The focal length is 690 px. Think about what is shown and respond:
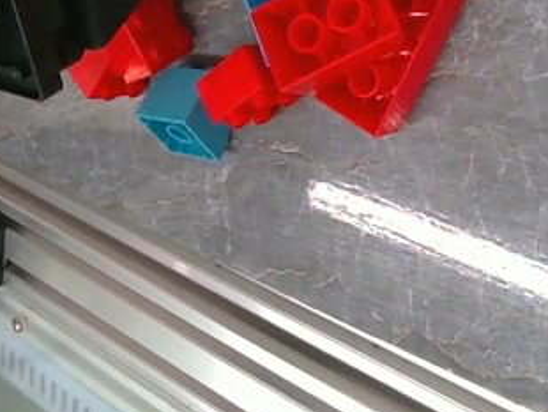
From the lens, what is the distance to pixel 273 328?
33.8 cm

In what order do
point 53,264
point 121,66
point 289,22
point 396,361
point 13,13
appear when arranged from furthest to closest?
point 53,264 > point 121,66 > point 396,361 > point 289,22 > point 13,13

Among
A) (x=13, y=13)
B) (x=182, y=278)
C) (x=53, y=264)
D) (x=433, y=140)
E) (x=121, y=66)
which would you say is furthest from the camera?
(x=53, y=264)

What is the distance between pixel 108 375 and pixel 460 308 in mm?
235

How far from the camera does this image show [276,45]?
24.4 centimetres

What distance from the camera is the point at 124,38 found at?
0.310 metres

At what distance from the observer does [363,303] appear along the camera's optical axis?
0.976 ft

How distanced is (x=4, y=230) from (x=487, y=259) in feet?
1.067

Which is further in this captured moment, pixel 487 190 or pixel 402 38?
pixel 487 190

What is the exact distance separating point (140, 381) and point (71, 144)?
0.140m

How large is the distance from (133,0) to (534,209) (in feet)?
0.565

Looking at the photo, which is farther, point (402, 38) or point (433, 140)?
point (433, 140)

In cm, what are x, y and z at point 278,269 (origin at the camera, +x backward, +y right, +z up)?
(-32.2, 0.2, -2.9)

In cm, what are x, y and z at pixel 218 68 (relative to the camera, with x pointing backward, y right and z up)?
(-27.9, -2.2, 5.6)

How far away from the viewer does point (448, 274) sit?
0.270 meters

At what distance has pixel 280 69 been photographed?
0.243 metres

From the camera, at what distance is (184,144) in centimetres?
31.7

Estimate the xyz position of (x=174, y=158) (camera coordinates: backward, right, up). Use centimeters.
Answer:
(-34.9, -5.0, 2.4)

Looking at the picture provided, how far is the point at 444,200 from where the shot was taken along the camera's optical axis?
0.868ft

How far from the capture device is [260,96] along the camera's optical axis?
0.274 metres

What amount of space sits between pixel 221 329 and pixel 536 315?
0.162 metres

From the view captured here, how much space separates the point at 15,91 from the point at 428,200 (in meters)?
0.158
